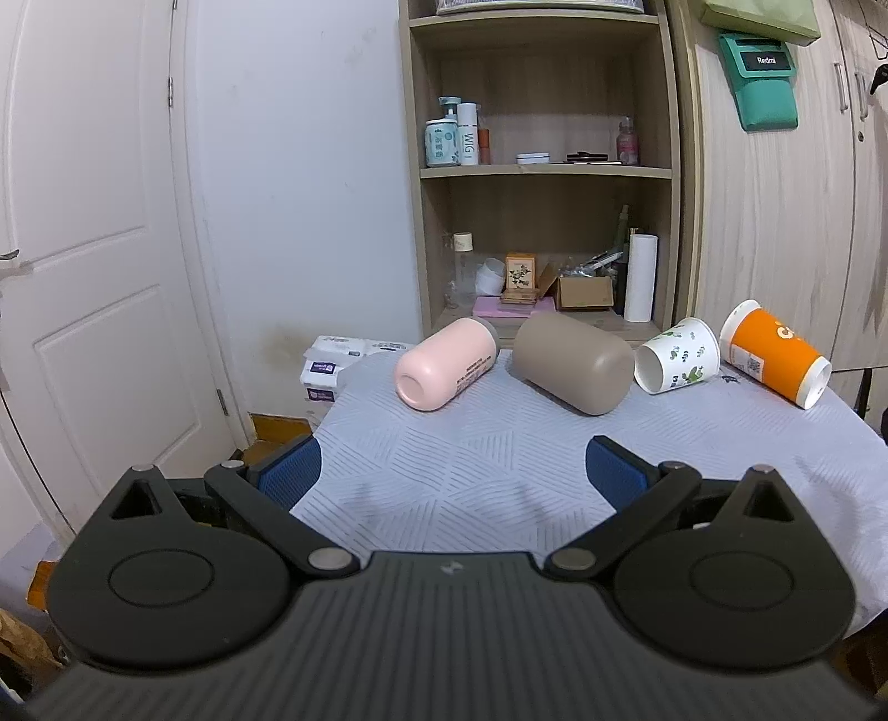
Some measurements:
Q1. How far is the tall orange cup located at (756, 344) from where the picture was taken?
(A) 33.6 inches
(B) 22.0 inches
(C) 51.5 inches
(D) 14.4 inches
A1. D

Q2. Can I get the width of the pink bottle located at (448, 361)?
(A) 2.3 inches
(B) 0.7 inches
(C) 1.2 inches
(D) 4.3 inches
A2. A

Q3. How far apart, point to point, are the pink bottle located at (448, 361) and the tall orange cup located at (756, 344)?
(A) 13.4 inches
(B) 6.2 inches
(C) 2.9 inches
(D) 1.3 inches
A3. A

